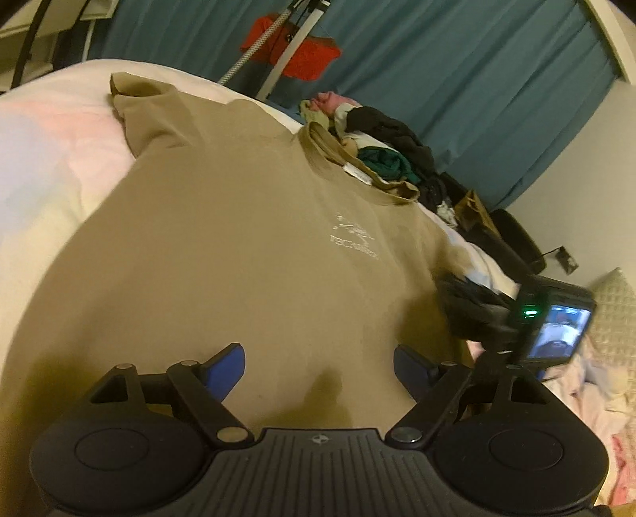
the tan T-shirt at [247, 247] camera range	262 millimetres.
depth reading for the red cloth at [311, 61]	941 millimetres.
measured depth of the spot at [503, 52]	1116 millimetres.
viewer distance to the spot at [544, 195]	1711 millimetres.
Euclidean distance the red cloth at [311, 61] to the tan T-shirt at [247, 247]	1059 millimetres.
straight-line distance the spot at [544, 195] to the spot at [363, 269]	2156 millimetres.
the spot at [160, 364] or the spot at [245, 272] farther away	The spot at [245, 272].
